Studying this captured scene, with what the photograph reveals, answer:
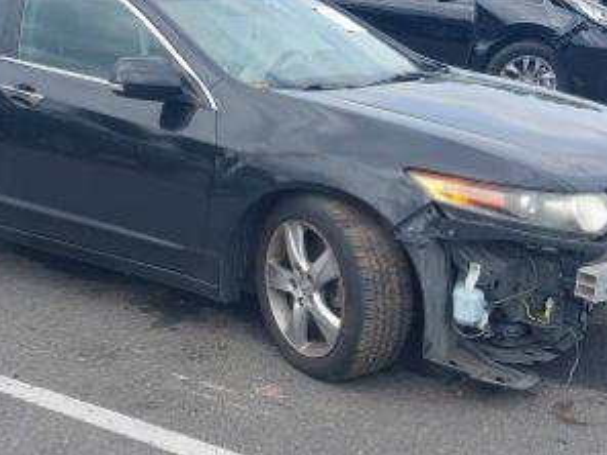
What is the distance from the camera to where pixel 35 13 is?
5.36m

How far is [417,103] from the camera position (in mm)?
4790

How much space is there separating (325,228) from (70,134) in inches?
52.8

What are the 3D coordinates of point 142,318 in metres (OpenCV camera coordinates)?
(-0.70, 0.39, 5.12)

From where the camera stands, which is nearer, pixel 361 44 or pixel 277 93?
pixel 277 93

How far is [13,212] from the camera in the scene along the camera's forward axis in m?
5.32

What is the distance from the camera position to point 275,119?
4.58 meters

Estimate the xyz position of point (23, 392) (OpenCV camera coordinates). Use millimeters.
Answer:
(-1018, 601, 4296)

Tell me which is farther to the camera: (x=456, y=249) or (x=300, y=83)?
(x=300, y=83)

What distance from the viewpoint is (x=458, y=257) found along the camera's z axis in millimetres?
4201

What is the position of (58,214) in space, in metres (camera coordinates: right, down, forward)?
(-1.07, -0.06, 5.14)

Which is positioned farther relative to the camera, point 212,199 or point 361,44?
point 361,44

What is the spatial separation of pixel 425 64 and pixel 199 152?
5.14ft

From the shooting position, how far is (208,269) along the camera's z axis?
15.5ft

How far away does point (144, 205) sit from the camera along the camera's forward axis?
4.86 metres

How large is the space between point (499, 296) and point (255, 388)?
0.95 meters

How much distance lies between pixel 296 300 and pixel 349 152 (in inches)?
23.6

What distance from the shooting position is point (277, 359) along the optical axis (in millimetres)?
4699

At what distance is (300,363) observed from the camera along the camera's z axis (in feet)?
14.8

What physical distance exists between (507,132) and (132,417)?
5.70 feet

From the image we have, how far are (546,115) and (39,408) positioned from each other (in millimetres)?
2311
